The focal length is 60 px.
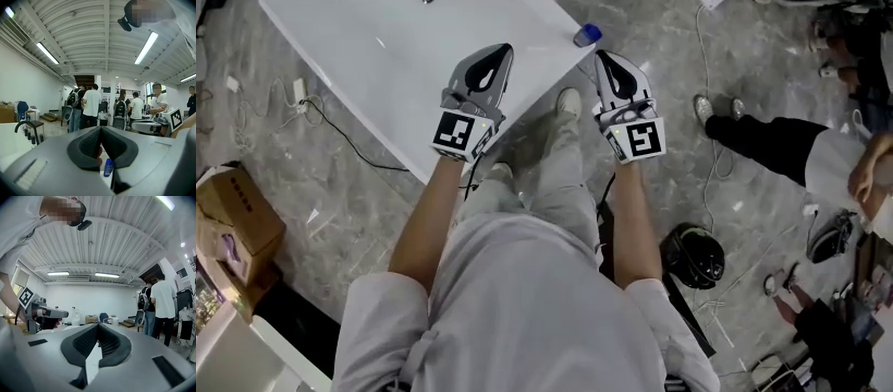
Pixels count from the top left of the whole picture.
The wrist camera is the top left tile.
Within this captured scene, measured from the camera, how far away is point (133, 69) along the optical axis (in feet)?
7.802

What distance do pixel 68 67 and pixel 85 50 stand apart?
5.208ft

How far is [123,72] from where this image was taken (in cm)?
266.2

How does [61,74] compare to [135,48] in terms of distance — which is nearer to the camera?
[135,48]

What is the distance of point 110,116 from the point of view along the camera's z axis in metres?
1.983

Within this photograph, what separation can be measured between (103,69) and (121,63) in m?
0.945

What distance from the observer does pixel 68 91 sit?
487.3 centimetres

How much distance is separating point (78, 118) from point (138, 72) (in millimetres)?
3454

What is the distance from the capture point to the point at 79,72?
2.859 m

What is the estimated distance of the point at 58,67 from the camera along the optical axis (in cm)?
272.9

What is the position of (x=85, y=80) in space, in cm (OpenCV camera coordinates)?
(-77.8, -113.9, 359.1)

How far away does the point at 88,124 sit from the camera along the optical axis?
241.6 centimetres

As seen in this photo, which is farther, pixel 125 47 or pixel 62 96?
pixel 62 96

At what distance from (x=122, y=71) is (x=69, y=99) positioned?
9.013 feet

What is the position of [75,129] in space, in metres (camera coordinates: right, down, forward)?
(-0.680, 0.949, 1.597)

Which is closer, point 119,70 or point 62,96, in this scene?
point 119,70

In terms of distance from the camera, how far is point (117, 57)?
1.872 m
